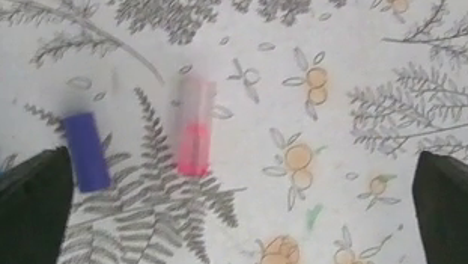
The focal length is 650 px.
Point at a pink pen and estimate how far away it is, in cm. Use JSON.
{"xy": [196, 89], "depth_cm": 27.4}
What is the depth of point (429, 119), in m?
0.316
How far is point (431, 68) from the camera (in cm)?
31.8
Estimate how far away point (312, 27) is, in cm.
29.5
